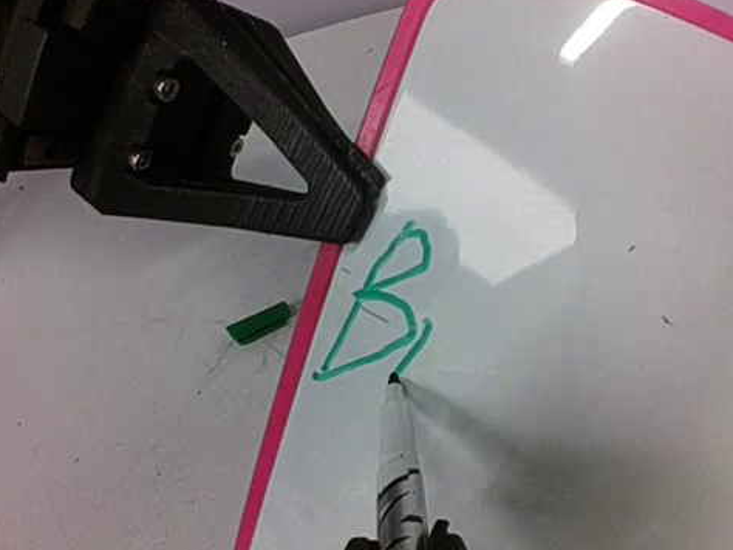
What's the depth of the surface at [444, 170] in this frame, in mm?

Approx. 122mm.

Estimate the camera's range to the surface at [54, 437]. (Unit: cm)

Approx. 28.7cm.

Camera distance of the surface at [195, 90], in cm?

Approx. 13.8cm.

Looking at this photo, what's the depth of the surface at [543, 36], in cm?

Approx. 10.7cm.

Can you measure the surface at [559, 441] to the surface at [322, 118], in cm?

Approx. 10.1cm.

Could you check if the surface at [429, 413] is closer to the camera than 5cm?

Nope.

